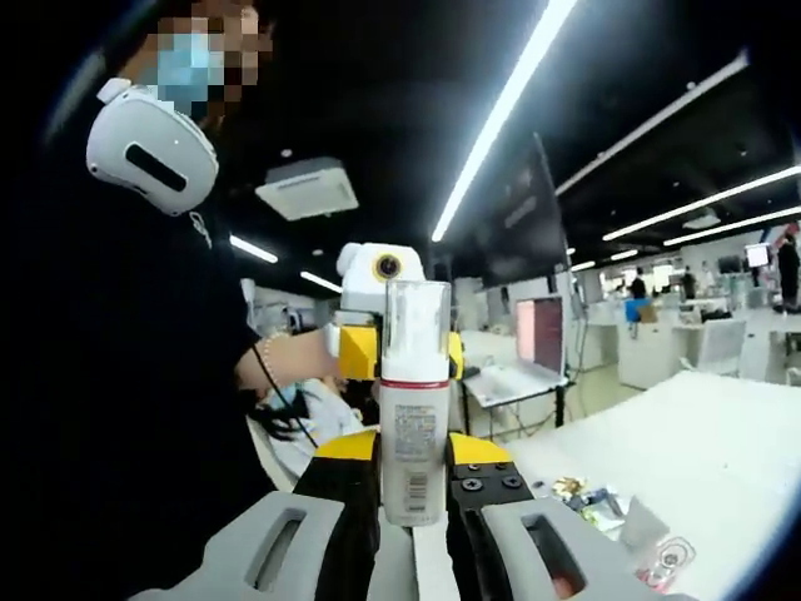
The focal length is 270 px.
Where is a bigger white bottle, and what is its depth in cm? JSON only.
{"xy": [416, 366], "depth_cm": 10.4}
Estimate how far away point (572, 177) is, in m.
2.87
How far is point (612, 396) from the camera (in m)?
2.19
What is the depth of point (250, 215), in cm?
320.3
